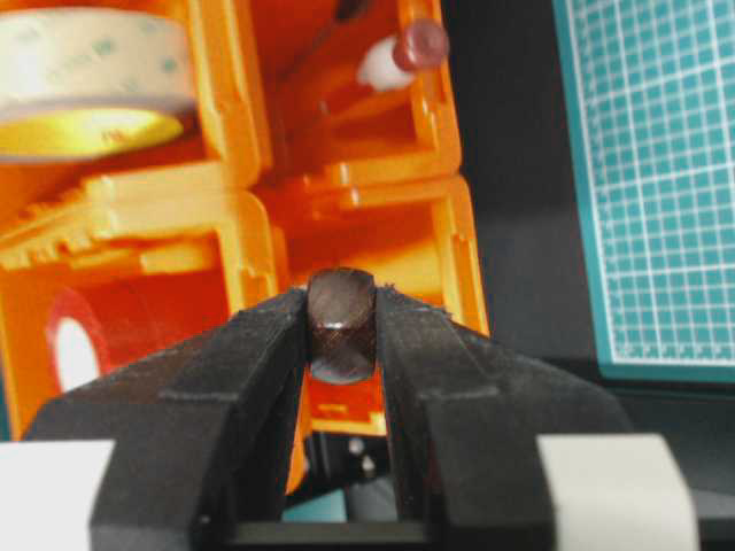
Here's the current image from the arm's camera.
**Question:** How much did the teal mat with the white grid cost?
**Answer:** I can't tell from the photo what the mat cost.

**Question:** Say the depth of point (415, 323). Reply in plain English.
**Answer:** In camera coordinates, point (415, 323) has a depth of 120 millimeters.

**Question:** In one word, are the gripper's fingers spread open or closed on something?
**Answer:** Closed

**Question:** Depth reading at the spot seen at (341, 325)? Reply in plain English.
**Answer:** The picture puts the spot seen at (341, 325) at a depth of 150 millimeters.

**Question:** Of point (241, 142) and point (528, 93), which one is farther from the camera? Reply in plain English.
**Answer:** Measured from the camera, the farther of point (528, 93) and point (241, 142) is point (528, 93).

**Question:** Given point (636, 176) and point (103, 46), return the one closer to the camera. Reply in plain English.
**Answer:** In the depth comparison of point (636, 176) and point (103, 46), the closer one is point (103, 46).

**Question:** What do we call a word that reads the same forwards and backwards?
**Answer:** A word that reads the same in both directions is called a palindrome.

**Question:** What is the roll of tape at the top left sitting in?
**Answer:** The roll of tape is sitting in an orange bin.

